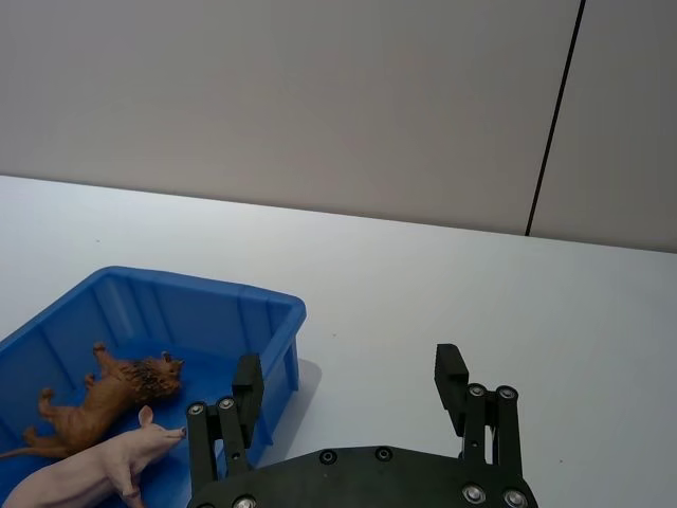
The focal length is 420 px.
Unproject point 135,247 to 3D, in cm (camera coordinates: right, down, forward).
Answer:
(-24.4, -0.9, 50.5)

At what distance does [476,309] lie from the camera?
0.395 meters

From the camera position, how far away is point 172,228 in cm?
53.5

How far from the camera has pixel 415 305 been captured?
0.402m

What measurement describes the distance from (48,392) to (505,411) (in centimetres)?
29.5

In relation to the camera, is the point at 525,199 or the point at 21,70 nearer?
the point at 525,199

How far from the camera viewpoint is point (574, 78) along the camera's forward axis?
40.4cm

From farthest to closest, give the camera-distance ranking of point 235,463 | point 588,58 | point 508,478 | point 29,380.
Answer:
point 588,58, point 29,380, point 235,463, point 508,478

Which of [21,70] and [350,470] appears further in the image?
[21,70]

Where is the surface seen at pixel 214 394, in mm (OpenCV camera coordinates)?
(-93, 106, 316)

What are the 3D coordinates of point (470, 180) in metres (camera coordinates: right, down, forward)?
(0.158, -0.087, 0.491)

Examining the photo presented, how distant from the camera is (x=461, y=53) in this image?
0.421m

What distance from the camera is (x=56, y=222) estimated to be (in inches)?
21.92

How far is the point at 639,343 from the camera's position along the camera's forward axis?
35.2 cm

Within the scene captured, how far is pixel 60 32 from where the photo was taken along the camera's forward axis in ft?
1.725

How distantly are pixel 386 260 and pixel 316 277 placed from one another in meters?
0.081

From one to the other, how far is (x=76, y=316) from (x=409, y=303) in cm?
28.4

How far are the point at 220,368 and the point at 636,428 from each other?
307mm

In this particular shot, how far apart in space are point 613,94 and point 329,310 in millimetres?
346

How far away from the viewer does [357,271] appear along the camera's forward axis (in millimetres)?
450

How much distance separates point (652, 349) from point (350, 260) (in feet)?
0.936

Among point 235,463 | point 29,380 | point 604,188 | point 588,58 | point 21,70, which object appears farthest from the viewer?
point 21,70

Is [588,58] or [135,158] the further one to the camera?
[135,158]
